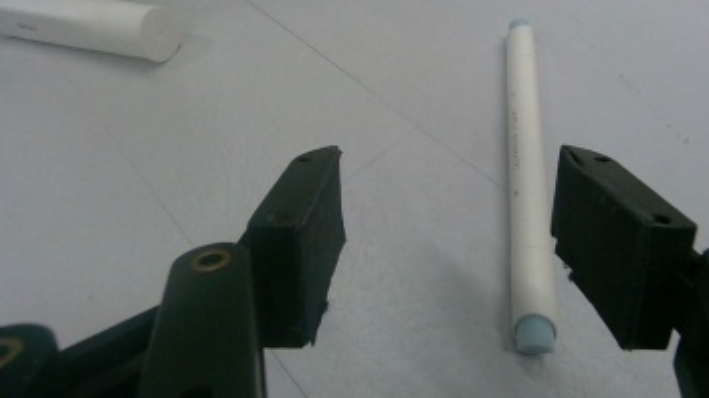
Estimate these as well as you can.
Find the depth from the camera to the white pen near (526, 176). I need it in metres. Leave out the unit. 0.153
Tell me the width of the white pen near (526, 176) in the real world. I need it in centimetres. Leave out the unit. 1.3
